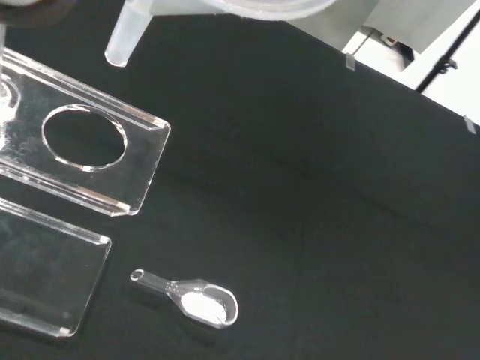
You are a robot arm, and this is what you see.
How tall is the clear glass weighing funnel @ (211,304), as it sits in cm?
It's 1.8 centimeters tall.
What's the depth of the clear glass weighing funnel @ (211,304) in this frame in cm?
Close to 43.4 centimeters.
